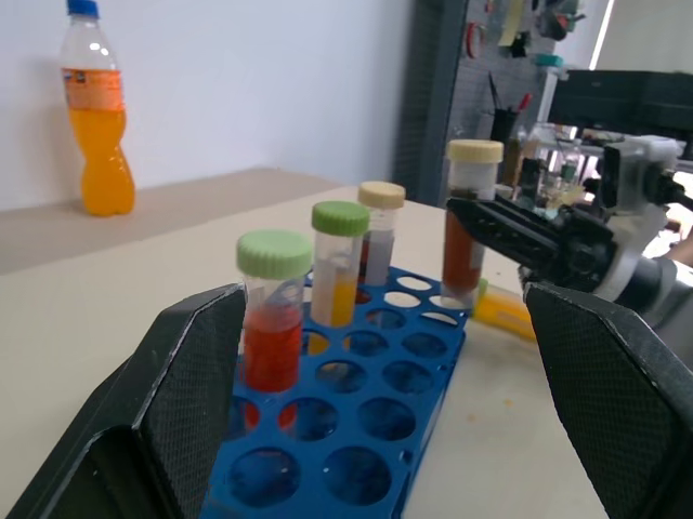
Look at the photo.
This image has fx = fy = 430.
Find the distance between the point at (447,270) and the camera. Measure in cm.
Around 29.4 centimeters
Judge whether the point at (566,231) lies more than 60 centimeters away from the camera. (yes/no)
No
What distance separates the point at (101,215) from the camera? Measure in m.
Around 0.534 meters
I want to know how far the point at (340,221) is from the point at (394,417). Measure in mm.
Around 105 millimeters
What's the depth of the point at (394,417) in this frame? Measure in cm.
Around 20.4 centimeters
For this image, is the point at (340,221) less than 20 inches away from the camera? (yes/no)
Yes
